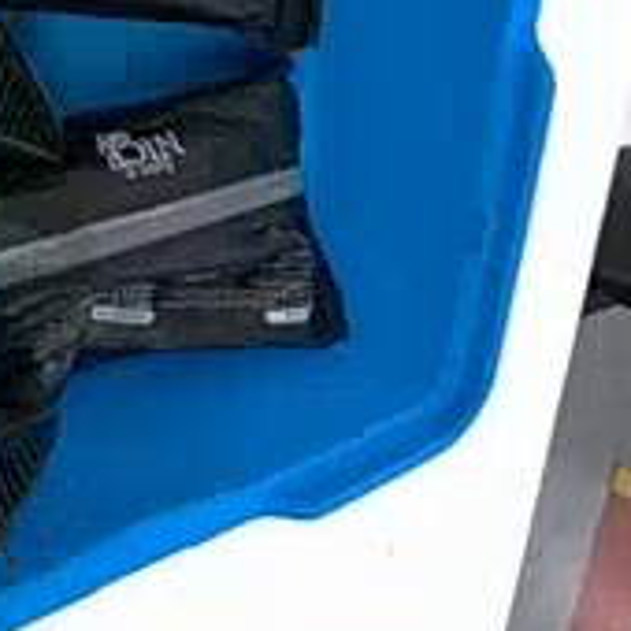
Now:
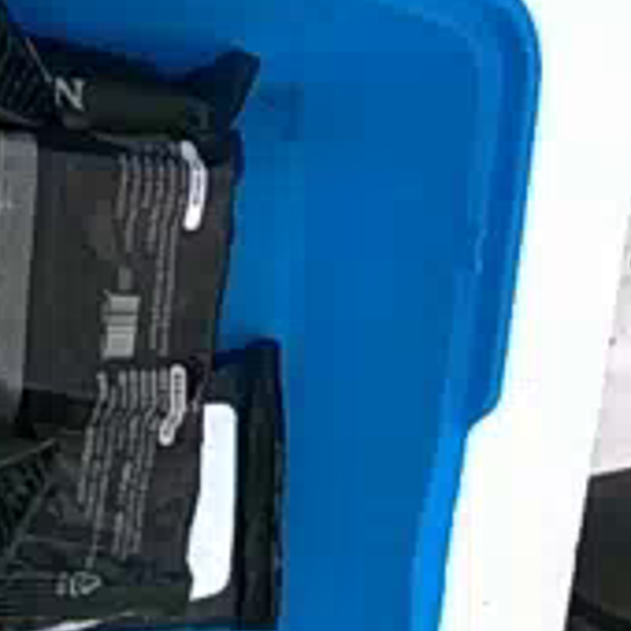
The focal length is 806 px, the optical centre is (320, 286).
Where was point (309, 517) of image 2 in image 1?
out of view
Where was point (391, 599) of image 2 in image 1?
out of view
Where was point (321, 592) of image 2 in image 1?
out of view
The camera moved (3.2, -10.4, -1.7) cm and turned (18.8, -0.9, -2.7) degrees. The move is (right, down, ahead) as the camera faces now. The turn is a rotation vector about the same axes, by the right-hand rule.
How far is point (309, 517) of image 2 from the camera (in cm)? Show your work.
In image 1: out of view, so can't triangulate
Estimated depth ≈ 26.1 cm
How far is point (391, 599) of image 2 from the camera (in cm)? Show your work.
In image 1: out of view, so can't triangulate
Estimated depth ≈ 24.1 cm
